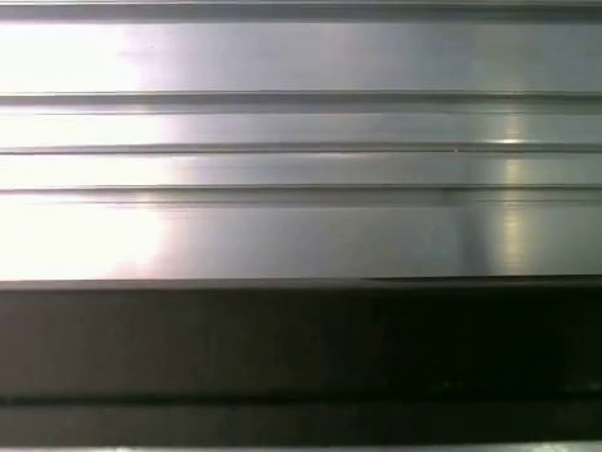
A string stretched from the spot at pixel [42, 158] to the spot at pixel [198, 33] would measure 0.085 metres.
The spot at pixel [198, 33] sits 0.222 metres from the camera.
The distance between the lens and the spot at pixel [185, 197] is 0.225 metres.
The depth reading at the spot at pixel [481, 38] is 0.215 metres.
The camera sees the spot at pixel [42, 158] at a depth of 0.225 metres.
